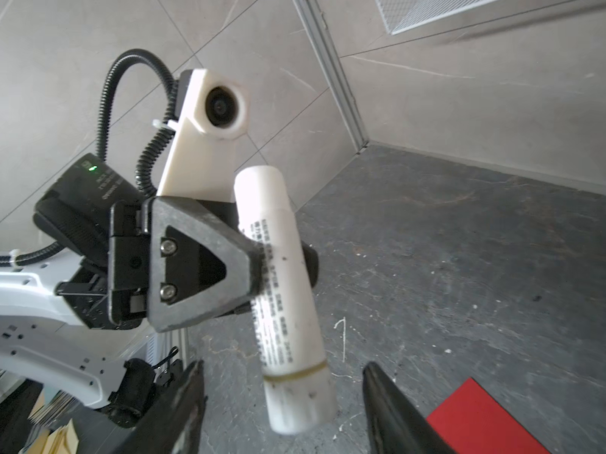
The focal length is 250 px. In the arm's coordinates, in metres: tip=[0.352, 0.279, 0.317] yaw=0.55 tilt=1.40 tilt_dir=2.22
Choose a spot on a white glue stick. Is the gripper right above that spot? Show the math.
White glue stick: pixel (281, 294)
Where the gripper would land: (280, 372)
Error right in the image ~ 0.012 m
Error up in the image ~ 0.015 m
Image right, in the arm's axes = (cos(yaw), sin(yaw)) = (cos(0.55), sin(0.55)) = (0.853, 0.523)
Image up, in the arm's axes = (-sin(yaw), cos(yaw)) = (-0.523, 0.853)
Move = error right * image right + error up * image up = 0.012 * (0.853, 0.523) + 0.015 * (-0.523, 0.853) = (0.002, 0.019) m
Target = tip + move = (0.352, 0.279) + (0.002, 0.019) = (0.354, 0.298) m
Distance to move = sqrt(0.002**2 + 0.019**2) = 0.019 m
Lined up (within 0.02 m)? 0.019 < 0.02, so yes
